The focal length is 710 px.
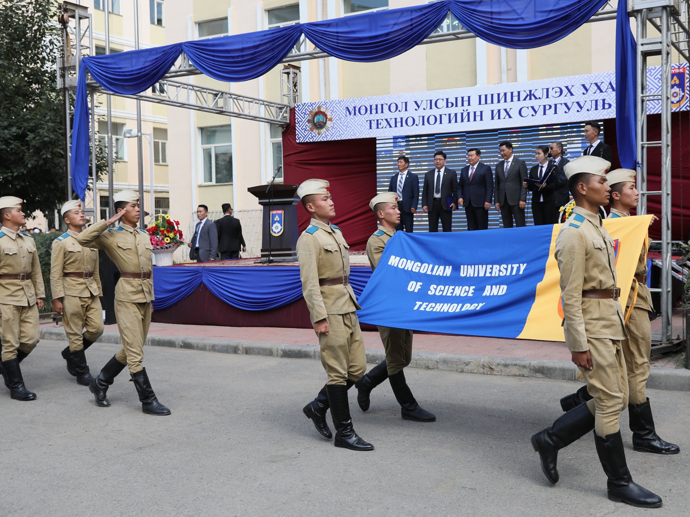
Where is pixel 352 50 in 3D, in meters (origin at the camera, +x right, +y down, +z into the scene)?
(0.10, -2.93, 10.00)

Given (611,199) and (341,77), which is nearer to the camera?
(611,199)

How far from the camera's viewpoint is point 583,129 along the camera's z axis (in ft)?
48.5

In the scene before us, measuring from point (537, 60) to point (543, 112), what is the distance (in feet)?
8.95

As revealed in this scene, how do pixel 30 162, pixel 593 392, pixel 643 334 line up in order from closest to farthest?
pixel 593 392 < pixel 643 334 < pixel 30 162

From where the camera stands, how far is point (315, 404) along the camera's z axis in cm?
560

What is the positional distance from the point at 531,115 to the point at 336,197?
615cm

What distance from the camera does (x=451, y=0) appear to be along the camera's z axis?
363 inches

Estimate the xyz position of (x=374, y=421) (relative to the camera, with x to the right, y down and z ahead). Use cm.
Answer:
(25, 138, 602)

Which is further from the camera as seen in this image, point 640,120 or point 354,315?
point 640,120

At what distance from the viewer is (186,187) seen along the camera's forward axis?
24032 millimetres

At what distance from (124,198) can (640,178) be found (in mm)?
5701

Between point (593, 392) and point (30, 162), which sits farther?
point (30, 162)

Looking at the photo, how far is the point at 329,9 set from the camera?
21.0 metres

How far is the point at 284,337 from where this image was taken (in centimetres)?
1034

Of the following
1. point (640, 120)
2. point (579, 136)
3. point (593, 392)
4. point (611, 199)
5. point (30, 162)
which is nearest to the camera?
point (593, 392)

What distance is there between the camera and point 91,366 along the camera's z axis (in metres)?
9.00

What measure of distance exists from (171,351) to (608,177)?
7.03 meters

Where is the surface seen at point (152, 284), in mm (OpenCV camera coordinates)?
(-1839, 244, 6798)

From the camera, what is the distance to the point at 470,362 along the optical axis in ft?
26.5

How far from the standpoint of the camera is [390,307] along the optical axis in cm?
581

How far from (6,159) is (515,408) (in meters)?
17.5

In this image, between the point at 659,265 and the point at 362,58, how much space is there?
194 inches
